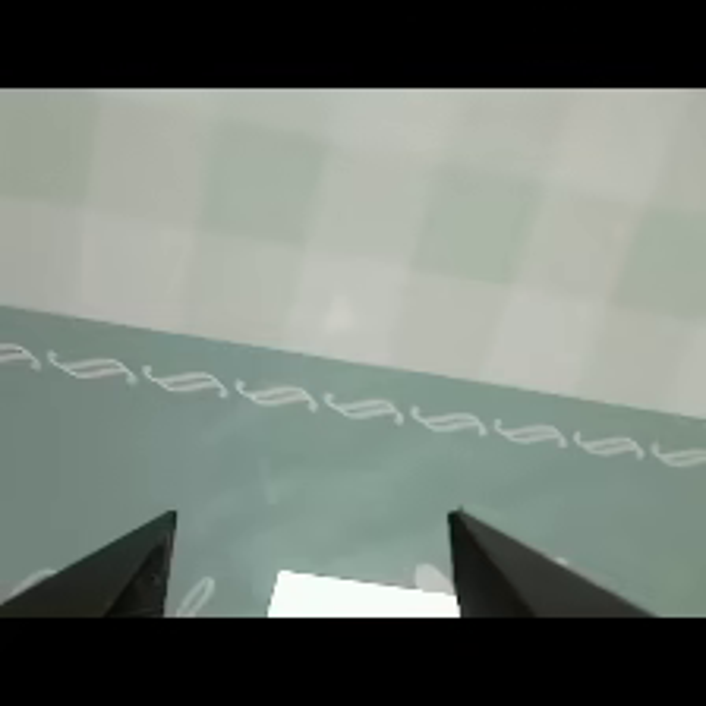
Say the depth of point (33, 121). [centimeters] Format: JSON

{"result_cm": 24.0}

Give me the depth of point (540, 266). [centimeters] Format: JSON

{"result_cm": 27.3}

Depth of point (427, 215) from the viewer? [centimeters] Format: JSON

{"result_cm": 26.2}

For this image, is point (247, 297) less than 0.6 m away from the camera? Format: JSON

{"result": true}

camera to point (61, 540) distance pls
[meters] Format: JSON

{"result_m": 0.287}

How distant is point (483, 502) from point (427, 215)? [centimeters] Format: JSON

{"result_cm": 12.3}

